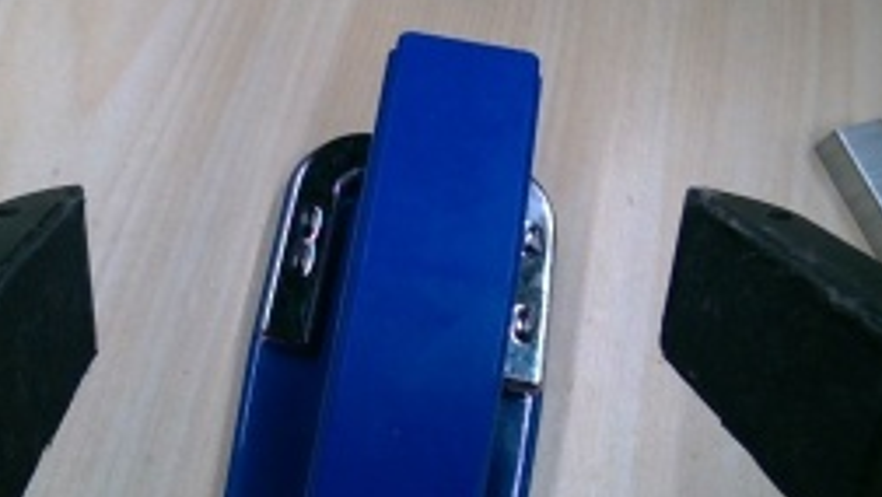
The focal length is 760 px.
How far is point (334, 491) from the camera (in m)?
0.102
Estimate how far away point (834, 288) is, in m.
0.069
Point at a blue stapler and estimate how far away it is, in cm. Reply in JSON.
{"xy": [386, 432], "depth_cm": 10.3}
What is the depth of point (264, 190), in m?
0.171
